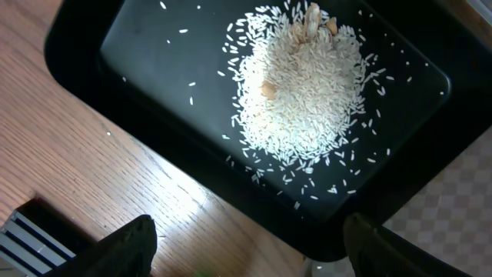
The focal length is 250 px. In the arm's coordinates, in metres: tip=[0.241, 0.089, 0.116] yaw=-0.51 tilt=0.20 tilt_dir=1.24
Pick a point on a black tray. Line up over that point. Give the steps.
Black tray: pixel (151, 110)
Where the gripper would land: (252, 141)
Offset right in the image ≈ -0.088 m
Offset up in the image ≈ 0.025 m
Image right, in the arm's axes = (cos(yaw), sin(yaw)) = (cos(-0.51), sin(-0.51)) = (0.873, -0.488)
Image up, in the arm's axes = (-sin(yaw), cos(yaw)) = (0.488, 0.873)
Move = offset right × image right + offset up × image up = -0.088 × (0.873, -0.488) + 0.025 × (0.488, 0.873) = (-0.065, 0.065) m
New position = tip + move = (0.241, 0.089) + (-0.065, 0.065) = (0.176, 0.154) m
Distance to move = √((-0.065)² + 0.065²) = 0.092 m
Lined up to begin with (within 0.02 m)? 0.092 ≥ 0.02, so no
